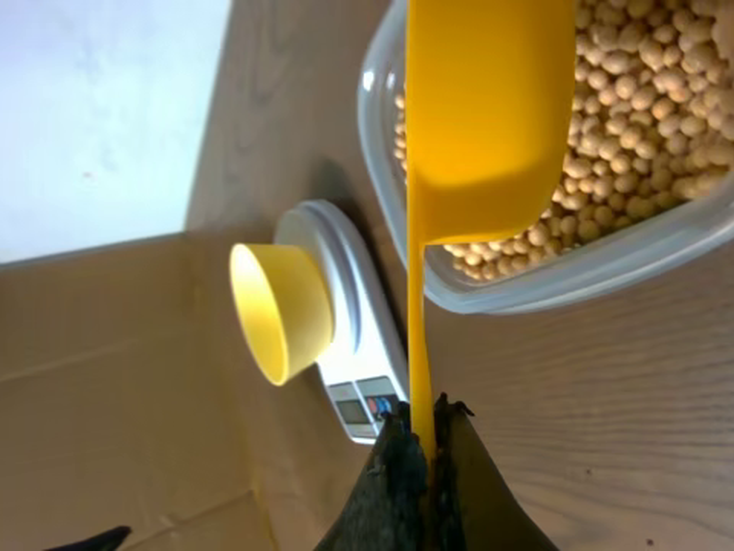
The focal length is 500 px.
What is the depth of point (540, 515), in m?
0.294
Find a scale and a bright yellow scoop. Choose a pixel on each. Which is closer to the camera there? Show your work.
Scale: pixel (363, 365), depth ≈ 40.3 cm
Bright yellow scoop: pixel (488, 46), depth ≈ 9.5 cm
Comparison: 9.5 < 40.3
Closer to the camera: bright yellow scoop
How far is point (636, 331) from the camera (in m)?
0.213
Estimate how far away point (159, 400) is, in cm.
104.4
